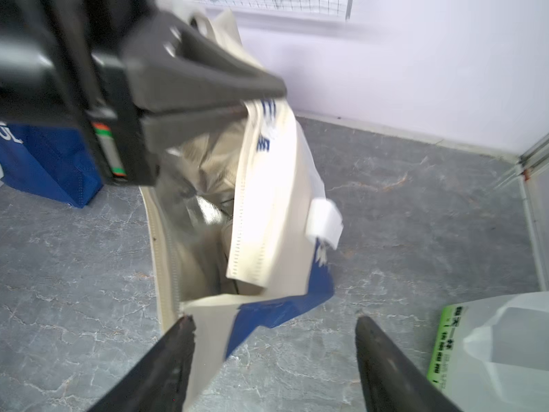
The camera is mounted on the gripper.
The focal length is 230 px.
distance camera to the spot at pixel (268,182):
0.129m.
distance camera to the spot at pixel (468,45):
0.393m.
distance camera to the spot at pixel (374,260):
0.421m.
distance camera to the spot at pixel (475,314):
0.297m.
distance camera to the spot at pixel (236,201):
0.133m.
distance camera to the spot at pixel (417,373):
0.065m.
